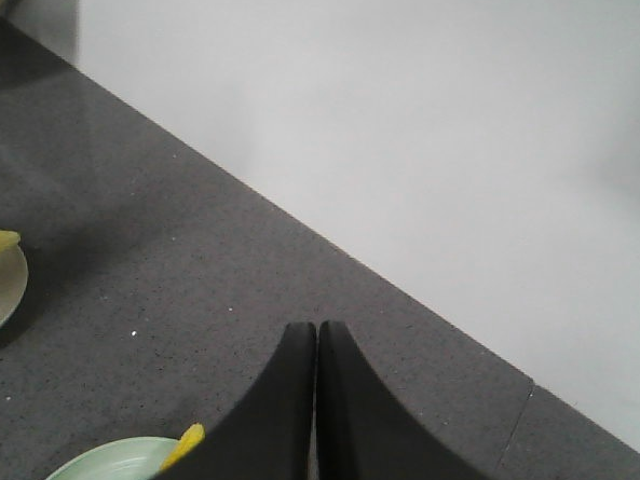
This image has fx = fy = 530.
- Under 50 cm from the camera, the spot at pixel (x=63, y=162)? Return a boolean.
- false
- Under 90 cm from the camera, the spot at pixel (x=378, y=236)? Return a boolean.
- true
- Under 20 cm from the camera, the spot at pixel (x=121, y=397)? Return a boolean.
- false
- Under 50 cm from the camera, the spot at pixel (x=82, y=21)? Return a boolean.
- false
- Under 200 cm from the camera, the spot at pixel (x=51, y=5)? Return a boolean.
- true
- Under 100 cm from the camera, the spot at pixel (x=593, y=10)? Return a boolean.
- true
